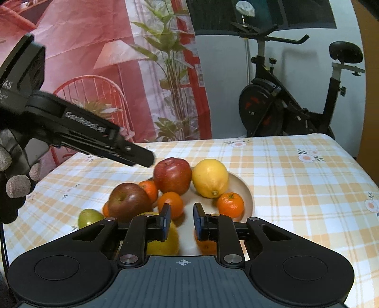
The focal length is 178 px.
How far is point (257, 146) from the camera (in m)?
0.39
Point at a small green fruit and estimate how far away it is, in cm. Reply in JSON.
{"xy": [90, 217], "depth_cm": 22.1}
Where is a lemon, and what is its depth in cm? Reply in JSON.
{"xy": [211, 176], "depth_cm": 23.8}
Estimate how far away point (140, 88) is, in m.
0.79
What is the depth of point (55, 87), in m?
0.56
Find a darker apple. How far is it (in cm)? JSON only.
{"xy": [129, 200], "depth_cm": 20.8}
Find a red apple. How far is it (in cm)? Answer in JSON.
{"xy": [173, 175], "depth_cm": 25.0}
